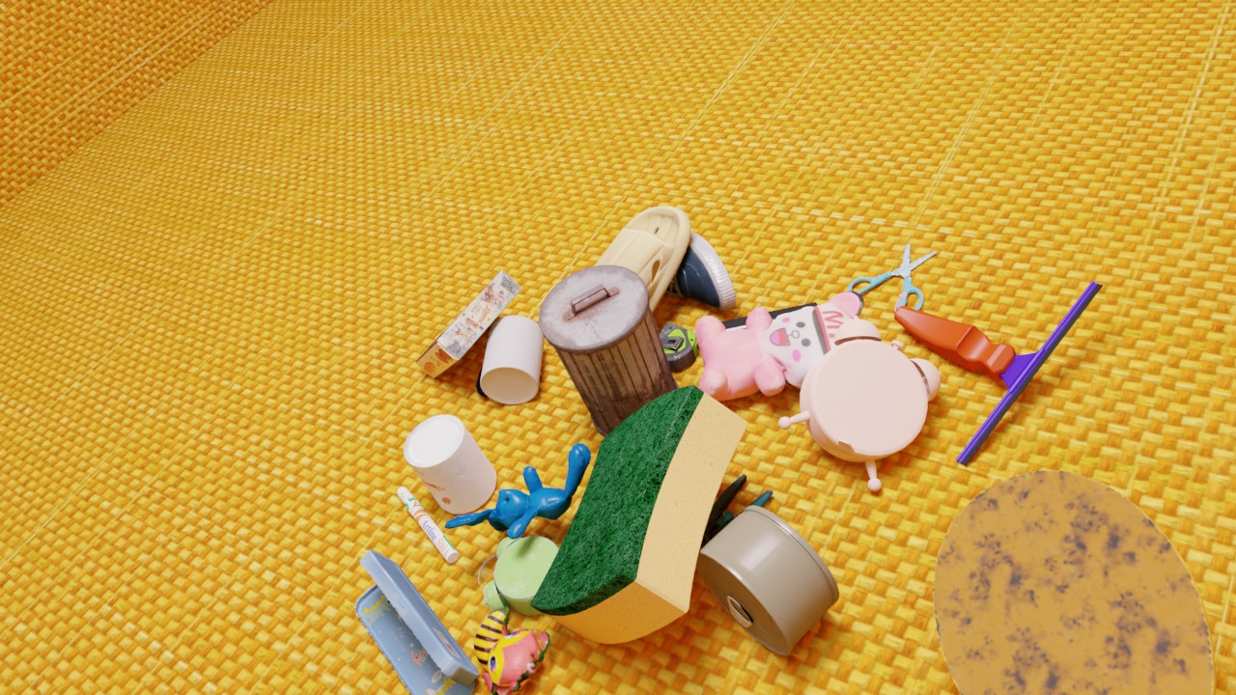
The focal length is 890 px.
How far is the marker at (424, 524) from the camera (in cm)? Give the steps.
Edge pixels: (398, 487), (456, 562)
Physical size across the view ≈ 11.8 cm
Apparent size = sqrt((456 - 398)^2 + (562 - 487)^2) = 95 px
Depth = focal length * physical size / apparent size = 890 * 11.8 / 95 = 110.5 cm
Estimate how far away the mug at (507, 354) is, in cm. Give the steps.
Edge pixels: (511, 315), (511, 404)
Physical size across the view ≈ 12.5 cm
Apparent size = 404 - 315 = 89 px
Depth = focal length * physical size / apparent size = 890 * 12.5 / 89 = 125.0 cm
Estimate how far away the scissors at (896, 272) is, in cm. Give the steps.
Edge pixels: (848, 284), (924, 302)
Physical size across the view ≈ 10.2 cm
Apparent size = sqrt((924 - 848)^2 + (302 - 284)^2) = 78 px
Depth = focal length * physical size / apparent size = 890 * 10.2 / 78 = 116.4 cm
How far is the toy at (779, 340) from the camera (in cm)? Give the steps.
Edge pixels: (695, 334), (863, 305)
Physical size across the view ≈ 20.9 cm
Apparent size = sqrt((863 - 695)^2 + (334 - 305)^2) = 170 px
Depth = focal length * physical size / apparent size = 890 * 20.9 / 170 = 109.4 cm
